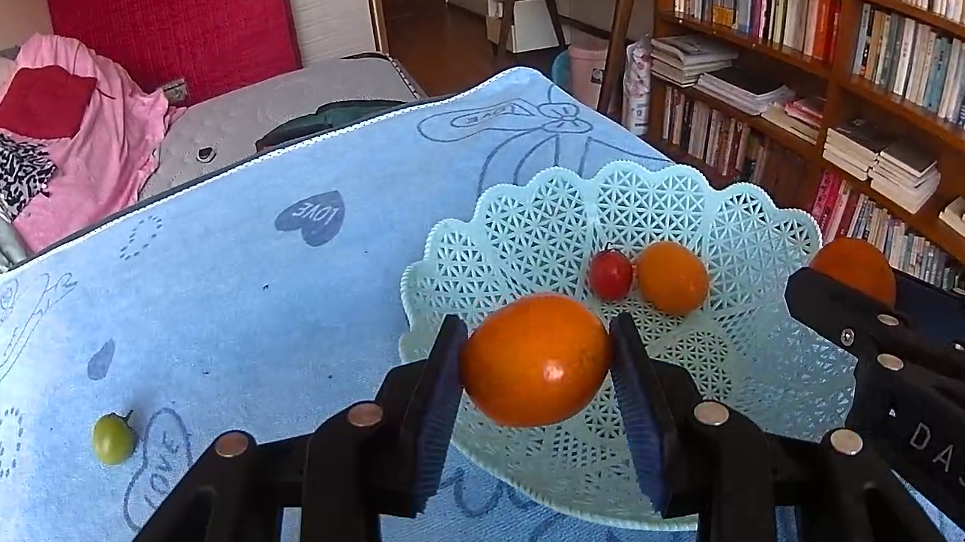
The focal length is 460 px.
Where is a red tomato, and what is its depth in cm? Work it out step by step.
Location: (610, 274)
Opposite edges: (610, 250), (610, 300)
Size in the image = 300 - 250 = 50 px
Actual size: about 2.7 cm
Distance from the camera = focal length * actual size / size in the image = 460 * 2.7 / 50 = 24.8 cm
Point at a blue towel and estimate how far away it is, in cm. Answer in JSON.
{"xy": [240, 301], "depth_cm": 26.3}
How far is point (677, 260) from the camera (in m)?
0.235
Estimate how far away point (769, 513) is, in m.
0.050
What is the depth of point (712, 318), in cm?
23.9
